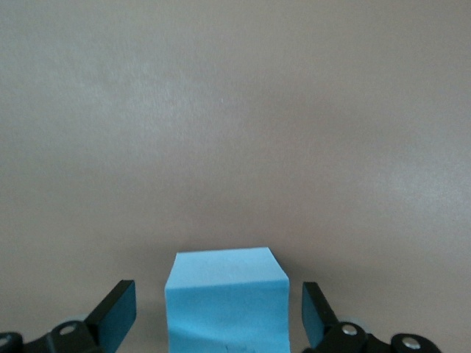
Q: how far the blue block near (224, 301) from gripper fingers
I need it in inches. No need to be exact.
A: Roughly 1 in.
